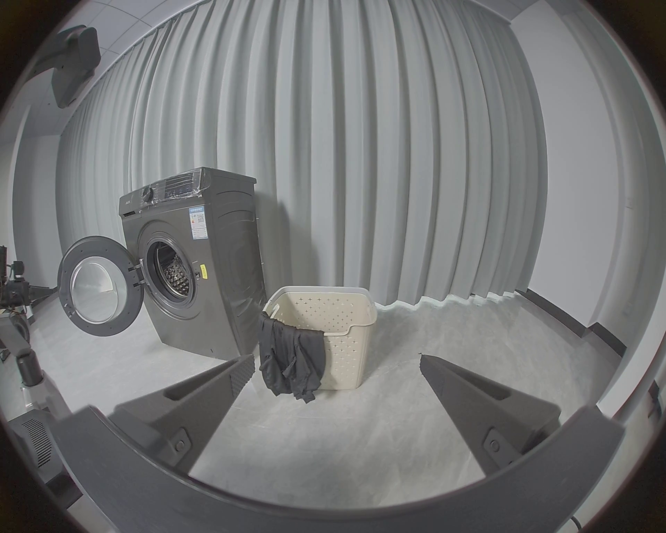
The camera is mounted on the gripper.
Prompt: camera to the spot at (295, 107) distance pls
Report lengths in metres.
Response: ~0.817 metres

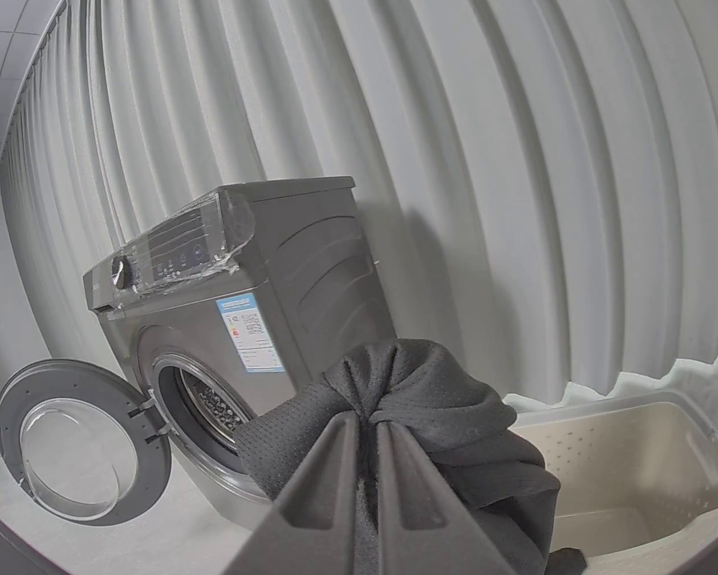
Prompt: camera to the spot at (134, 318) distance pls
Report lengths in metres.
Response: ~0.492 metres

